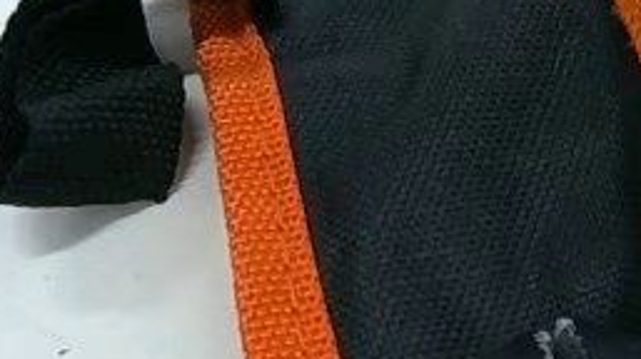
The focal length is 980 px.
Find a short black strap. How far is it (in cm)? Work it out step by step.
Pixel: (83, 105)
Opposite edges: (14, 17), (182, 100)
Apparent size = sqrt((182 - 14)**2 + (100 - 17)**2) = 187 px
Physical size ~ 2.2 cm
Distance = focal length * physical size / apparent size = 980 * 2.2 / 187 = 11.5 cm
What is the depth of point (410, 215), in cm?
11.4
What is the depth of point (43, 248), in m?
0.117
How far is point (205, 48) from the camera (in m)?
0.130
